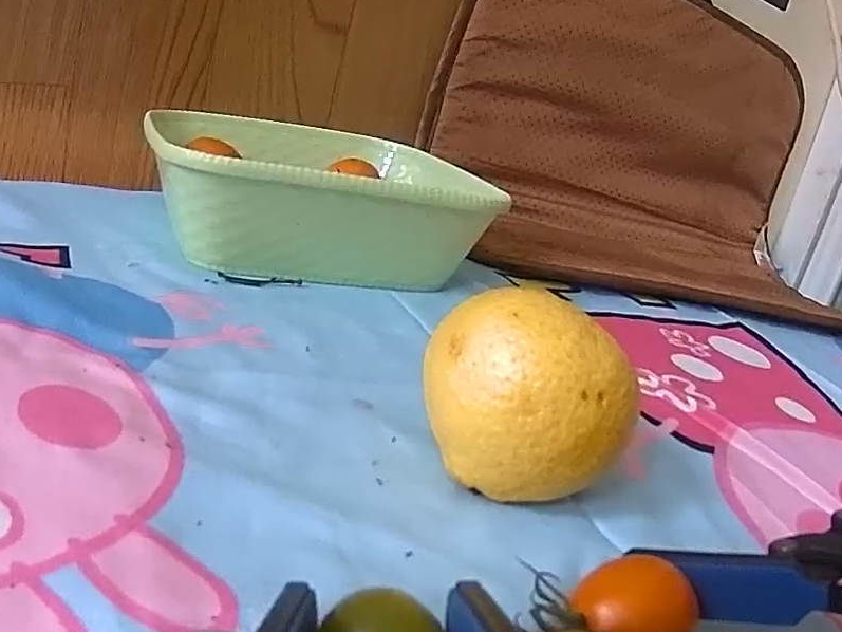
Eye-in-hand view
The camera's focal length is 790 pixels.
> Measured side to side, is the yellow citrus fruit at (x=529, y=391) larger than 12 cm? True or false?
False
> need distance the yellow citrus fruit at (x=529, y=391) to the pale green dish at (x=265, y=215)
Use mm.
171
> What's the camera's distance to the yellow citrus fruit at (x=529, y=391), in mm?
207
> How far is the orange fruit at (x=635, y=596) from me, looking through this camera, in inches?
7.0
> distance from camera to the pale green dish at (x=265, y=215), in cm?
32.8
